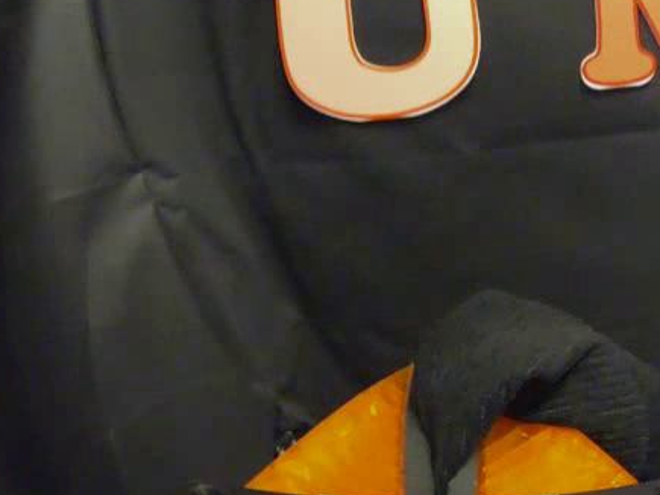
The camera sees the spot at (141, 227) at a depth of 29 in.
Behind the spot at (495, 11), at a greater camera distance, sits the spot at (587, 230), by 4 in.
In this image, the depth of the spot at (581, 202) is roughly 25 in.
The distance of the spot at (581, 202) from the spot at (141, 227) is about 27 in.
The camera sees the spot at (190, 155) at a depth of 29 in.
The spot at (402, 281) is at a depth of 30 in.
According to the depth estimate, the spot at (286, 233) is 32 in from the camera.
